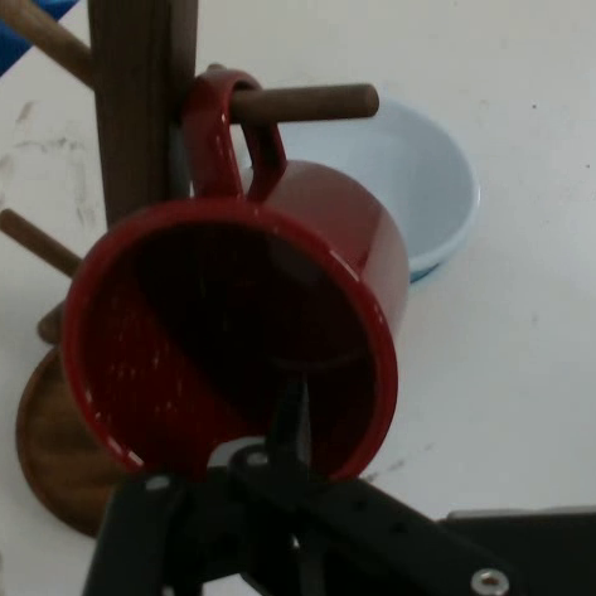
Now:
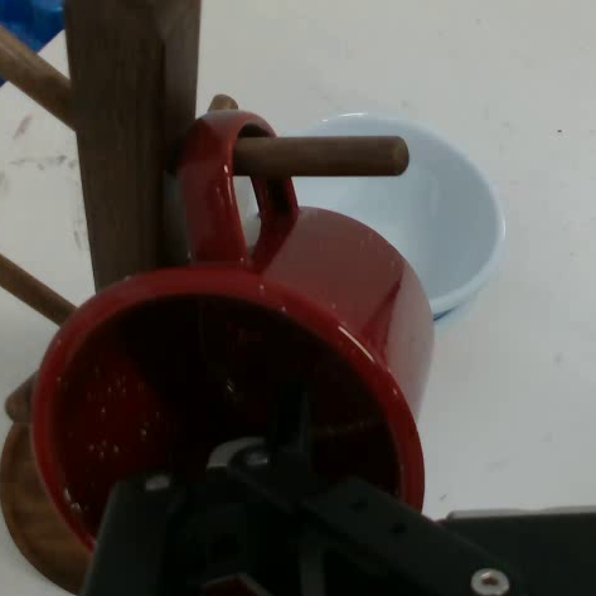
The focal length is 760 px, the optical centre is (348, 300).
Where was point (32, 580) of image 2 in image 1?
[49, 525]
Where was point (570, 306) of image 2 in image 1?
[546, 271]
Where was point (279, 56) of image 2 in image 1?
[265, 41]
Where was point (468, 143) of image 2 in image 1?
[447, 119]
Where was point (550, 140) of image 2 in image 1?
[525, 116]
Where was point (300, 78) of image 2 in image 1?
[286, 62]
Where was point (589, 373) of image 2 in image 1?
[564, 332]
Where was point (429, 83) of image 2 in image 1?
[409, 64]
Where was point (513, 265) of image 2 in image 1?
[492, 233]
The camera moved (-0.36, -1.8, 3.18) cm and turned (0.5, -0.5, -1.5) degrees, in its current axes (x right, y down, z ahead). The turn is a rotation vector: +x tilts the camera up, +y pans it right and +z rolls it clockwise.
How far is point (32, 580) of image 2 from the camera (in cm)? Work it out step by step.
Same point in image 1: (49, 525)
Lens distortion: small
With the camera's turn undone = (49, 525) rotated by (-0.5, 0.5, 1.5) degrees = (50, 524)
Shift in y = 524 - 580 = -56 px
Pixels from centre = 524 - 300 = 224 px
Depth = (focal length × move down - pixels from centre × move ahead) / shift = (760 × (-1.8) - 224 × 3.18) / (-56) = (-1368 - 712.32) / (-56) = -2080.32 / (-56) = 37.1 cm
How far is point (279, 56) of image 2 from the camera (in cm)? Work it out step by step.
Same point in image 1: (265, 41)
Lens distortion: small
With the camera's turn undone = (265, 41) rotated by (-0.5, 0.5, 1.5) degrees = (279, 47)
Shift in y = 47 - 56 = -9 px, too small to triangulate
Depth by eye ≈ 60.8 cm
